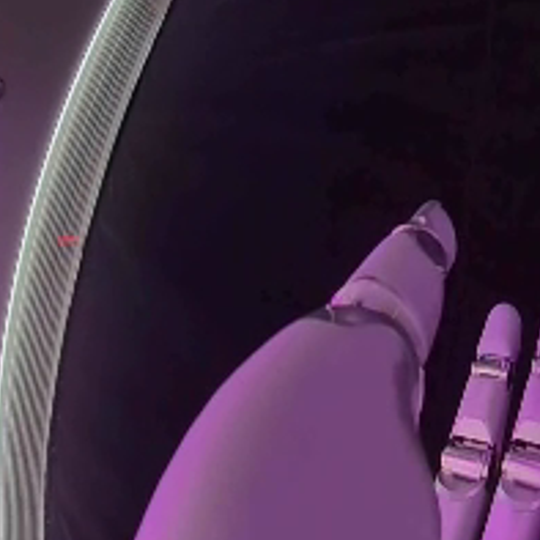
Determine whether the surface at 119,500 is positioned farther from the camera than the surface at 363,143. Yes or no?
Yes.
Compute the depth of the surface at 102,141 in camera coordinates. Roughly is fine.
Approximately 140 centimeters.
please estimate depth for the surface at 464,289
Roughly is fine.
Approximately 52 centimeters.
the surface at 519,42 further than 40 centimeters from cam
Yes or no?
Yes.
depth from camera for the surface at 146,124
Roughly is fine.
Approximately 130 centimeters.
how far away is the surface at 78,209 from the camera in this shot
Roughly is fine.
Approximately 135 centimeters.
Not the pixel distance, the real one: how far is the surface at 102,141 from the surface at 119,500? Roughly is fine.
Approximately 101 centimeters.
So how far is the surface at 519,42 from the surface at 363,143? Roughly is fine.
Approximately 35 centimeters.
